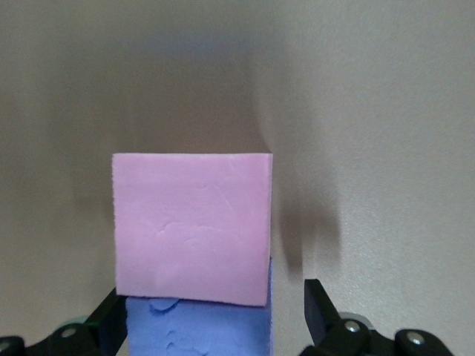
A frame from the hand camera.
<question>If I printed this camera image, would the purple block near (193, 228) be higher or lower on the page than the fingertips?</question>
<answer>higher</answer>
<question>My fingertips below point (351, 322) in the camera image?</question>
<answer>no</answer>
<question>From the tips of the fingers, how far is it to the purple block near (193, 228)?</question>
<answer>roughly 6.9 centimetres</answer>
